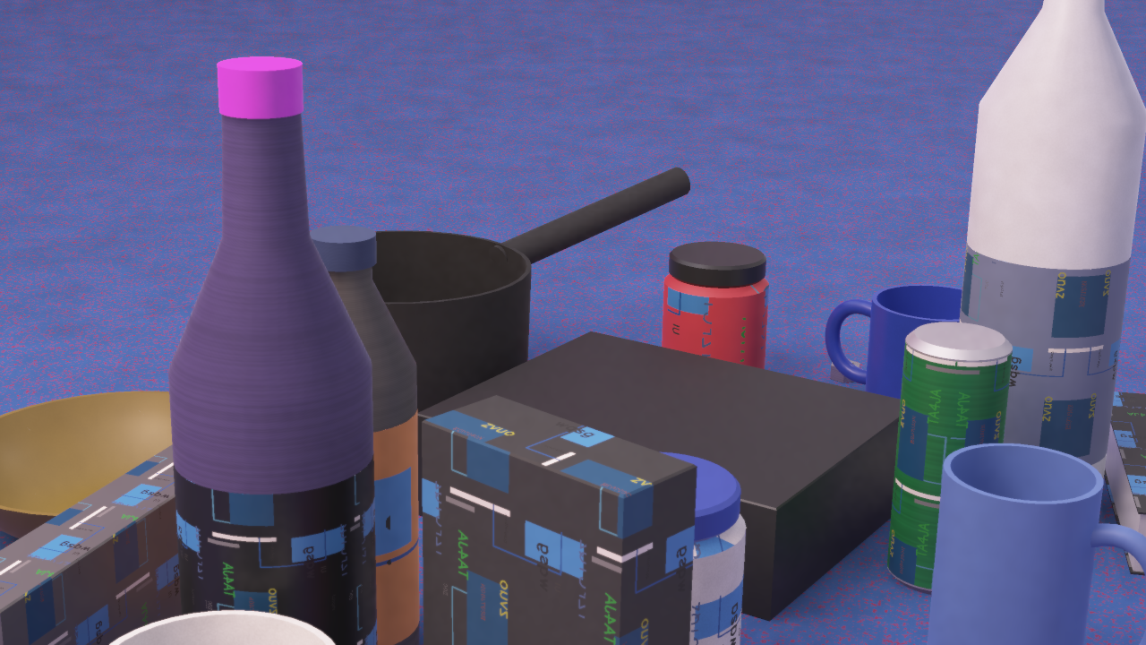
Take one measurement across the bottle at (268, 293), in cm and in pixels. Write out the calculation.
Physical span ≈ 20.5 cm
Edge pixels: (263, 56), (275, 612)
Apparent span = sqrt((275 - 263)^2 + (612 - 56)^2) = 556 px
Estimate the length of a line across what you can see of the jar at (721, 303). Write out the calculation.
Physical span ≈ 6.8 cm
Edge pixels: (663, 301), (767, 306)
Apparent span = sqrt((767 - 663)^2 + (306 - 301)^2) = 104 px
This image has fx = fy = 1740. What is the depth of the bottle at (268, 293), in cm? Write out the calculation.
Distance from the camera = focal length * physical span / apparent span = 1740 * 20.5 / 556 = 64.2 cm
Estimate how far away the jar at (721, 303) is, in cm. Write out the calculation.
Distance from the camera = focal length * physical span / apparent span = 1740 * 6.8 / 104 = 113.8 cm
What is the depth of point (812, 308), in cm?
136.6
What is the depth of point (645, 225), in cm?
160.1
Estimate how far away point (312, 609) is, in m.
0.653
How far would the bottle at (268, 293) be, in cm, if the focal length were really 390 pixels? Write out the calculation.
Distance from the camera = focal length * physical span / apparent span = 390 * 20.5 / 556 = 14.4 cm
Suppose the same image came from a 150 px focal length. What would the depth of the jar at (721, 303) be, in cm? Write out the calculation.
Distance from the camera = focal length * physical span / apparent span = 150 * 6.8 / 104 = 9.8 cm
